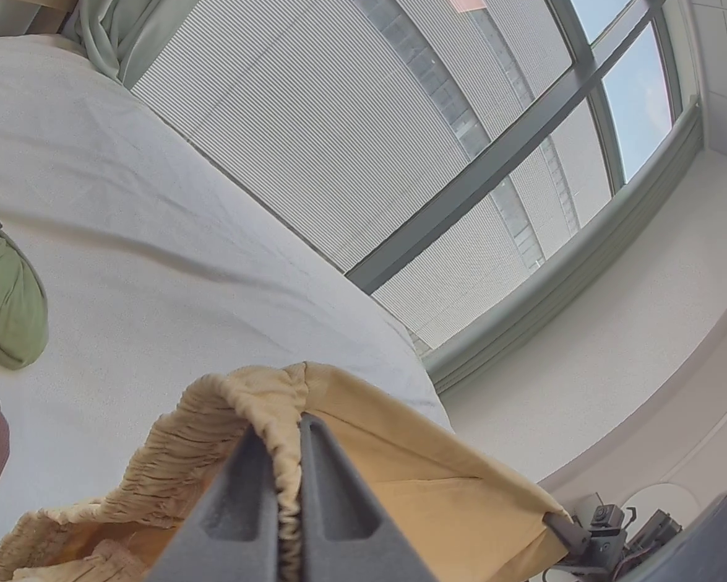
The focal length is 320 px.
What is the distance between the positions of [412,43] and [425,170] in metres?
0.545

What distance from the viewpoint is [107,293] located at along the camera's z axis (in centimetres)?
32.2

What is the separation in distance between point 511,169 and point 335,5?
102.0 cm

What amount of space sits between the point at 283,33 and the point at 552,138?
1329 mm

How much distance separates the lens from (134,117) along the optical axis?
65.1cm

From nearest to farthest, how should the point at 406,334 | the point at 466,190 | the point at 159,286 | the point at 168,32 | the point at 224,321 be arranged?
1. the point at 159,286
2. the point at 224,321
3. the point at 168,32
4. the point at 466,190
5. the point at 406,334

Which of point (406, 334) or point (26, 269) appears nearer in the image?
point (26, 269)

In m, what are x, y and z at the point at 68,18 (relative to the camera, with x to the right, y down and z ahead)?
(-0.836, -0.818, 0.474)

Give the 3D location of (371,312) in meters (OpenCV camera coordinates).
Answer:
(0.036, 0.091, 1.400)

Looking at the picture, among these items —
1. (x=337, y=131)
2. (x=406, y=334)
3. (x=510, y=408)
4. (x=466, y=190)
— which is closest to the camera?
(x=337, y=131)

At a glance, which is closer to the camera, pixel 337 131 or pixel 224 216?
pixel 224 216

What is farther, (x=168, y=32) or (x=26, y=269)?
(x=168, y=32)

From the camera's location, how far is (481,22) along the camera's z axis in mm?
1057

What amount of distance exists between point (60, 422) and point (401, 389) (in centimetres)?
96.9

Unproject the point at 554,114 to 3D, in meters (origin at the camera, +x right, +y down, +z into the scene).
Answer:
(0.924, -0.762, 1.296)

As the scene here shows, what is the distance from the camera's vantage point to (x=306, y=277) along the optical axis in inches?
39.56

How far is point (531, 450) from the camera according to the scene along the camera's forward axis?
5.753ft

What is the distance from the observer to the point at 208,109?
941 mm

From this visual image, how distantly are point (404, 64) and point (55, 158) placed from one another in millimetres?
1210

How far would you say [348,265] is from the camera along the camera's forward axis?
5.216ft

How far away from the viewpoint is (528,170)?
1.476 m

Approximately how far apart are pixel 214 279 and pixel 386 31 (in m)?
1.098

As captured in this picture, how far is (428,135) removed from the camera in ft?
4.291
